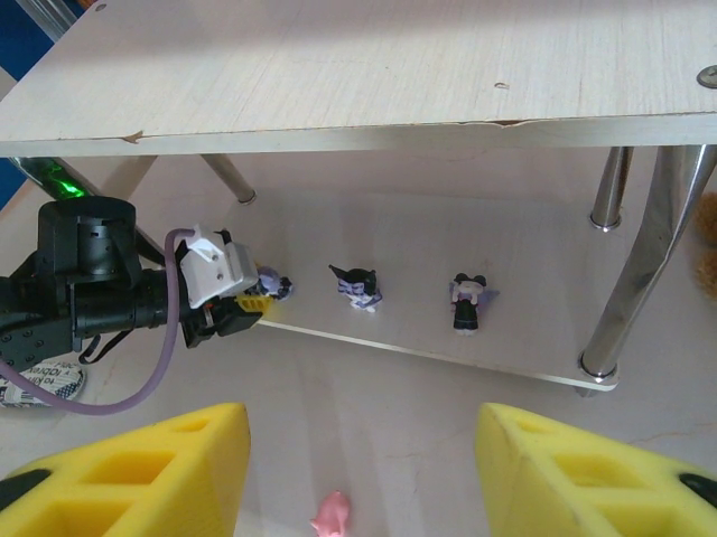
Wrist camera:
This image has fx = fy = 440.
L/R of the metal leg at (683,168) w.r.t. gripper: right
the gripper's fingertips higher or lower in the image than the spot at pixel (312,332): lower
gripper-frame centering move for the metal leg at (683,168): right by 14.0 cm; up by 2.6 cm
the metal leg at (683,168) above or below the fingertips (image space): above
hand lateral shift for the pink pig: left by 3.0 cm
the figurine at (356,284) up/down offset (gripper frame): down by 14.5 cm
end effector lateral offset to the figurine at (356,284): left by 0.4 cm
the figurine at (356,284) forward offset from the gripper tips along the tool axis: 32.6 cm
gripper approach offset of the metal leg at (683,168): 12.1 cm
